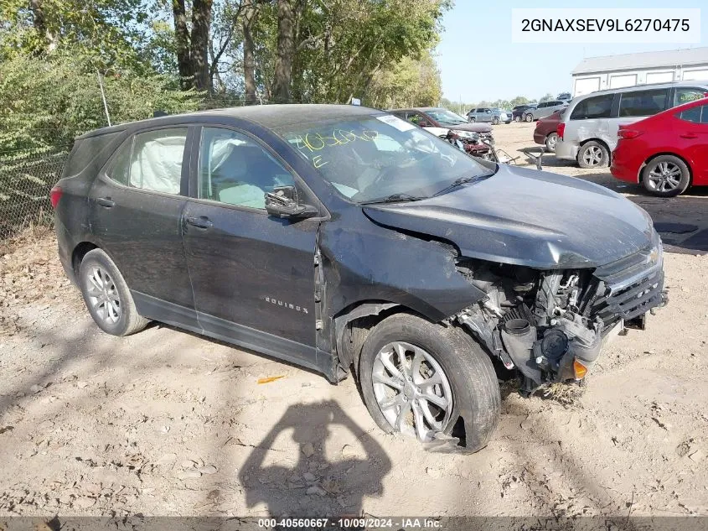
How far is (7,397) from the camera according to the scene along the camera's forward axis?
4.24 metres

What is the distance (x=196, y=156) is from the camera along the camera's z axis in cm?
395

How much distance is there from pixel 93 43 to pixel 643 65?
4748cm

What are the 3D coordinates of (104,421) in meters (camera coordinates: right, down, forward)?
(-1.62, 1.01, 3.79)

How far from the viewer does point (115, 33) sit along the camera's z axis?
15.4m

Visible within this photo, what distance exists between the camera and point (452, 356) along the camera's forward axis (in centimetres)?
289

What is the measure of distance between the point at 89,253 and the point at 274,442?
99.7 inches

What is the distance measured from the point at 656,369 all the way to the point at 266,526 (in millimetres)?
2661

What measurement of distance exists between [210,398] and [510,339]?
2152 mm

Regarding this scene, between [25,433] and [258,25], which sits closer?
[25,433]

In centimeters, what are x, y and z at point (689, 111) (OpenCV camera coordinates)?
(496, -226, 863)

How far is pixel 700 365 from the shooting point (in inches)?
151

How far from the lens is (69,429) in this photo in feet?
12.3

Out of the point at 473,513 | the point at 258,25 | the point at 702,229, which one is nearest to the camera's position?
the point at 473,513

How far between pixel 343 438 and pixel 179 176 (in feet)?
6.84

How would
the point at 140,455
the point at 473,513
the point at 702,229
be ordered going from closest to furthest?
the point at 473,513, the point at 140,455, the point at 702,229

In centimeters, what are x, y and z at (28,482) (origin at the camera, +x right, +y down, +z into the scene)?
(-180, 120, 323)

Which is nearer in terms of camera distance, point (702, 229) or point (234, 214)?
point (234, 214)

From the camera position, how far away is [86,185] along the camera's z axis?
4.75m

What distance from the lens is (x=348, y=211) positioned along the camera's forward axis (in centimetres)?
323

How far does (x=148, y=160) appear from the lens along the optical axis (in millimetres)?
4371

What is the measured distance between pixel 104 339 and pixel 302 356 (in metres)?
2.39
